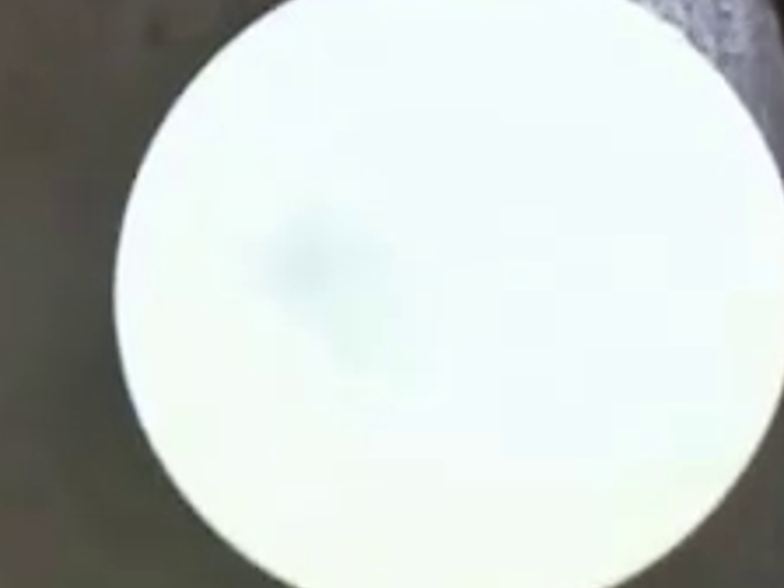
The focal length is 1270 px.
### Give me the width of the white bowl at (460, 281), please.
11 cm

